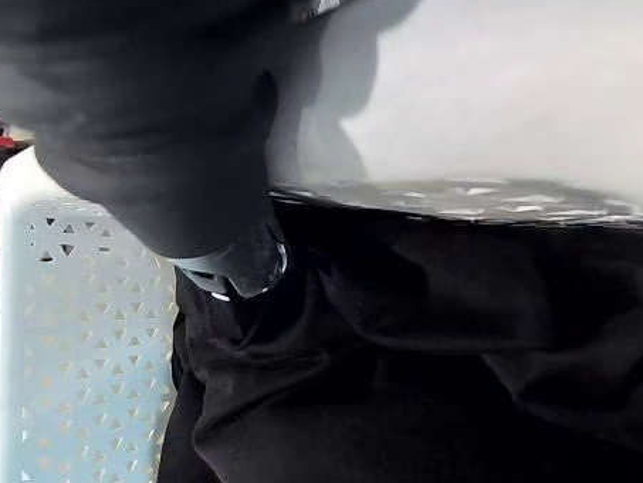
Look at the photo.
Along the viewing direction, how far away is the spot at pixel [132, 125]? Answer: 63mm
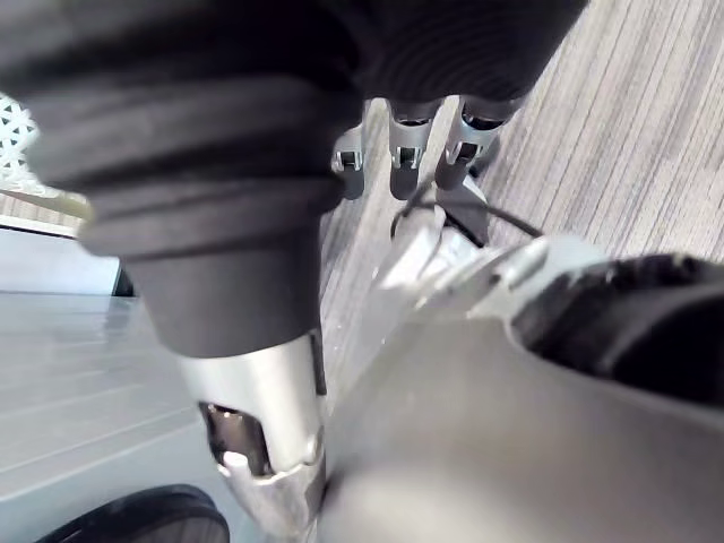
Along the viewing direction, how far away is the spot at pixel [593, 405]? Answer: 60mm
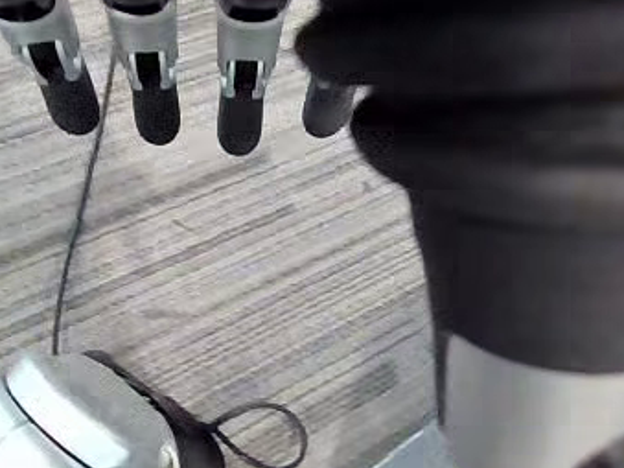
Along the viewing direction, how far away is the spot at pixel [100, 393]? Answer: 295mm
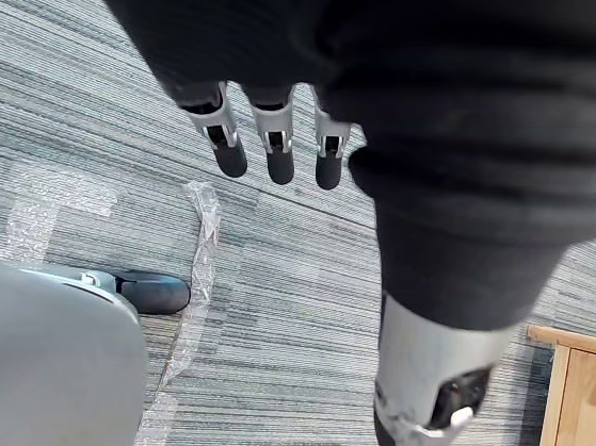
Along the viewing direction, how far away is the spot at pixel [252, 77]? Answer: 72mm
